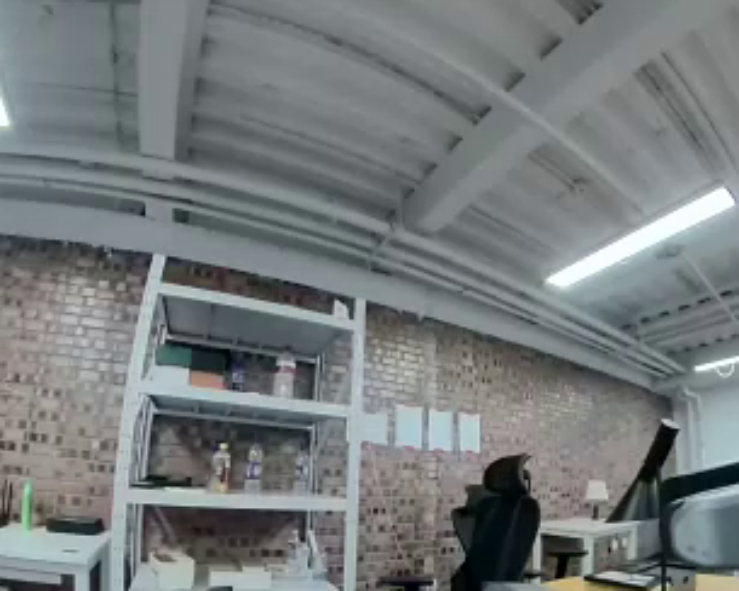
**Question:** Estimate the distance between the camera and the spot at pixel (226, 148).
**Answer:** 2.2 meters

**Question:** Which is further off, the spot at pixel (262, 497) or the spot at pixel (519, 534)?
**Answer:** The spot at pixel (262, 497)

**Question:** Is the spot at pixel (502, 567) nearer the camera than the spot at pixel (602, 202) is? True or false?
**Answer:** True

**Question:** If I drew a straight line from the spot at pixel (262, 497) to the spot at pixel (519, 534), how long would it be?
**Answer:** 1.0 meters

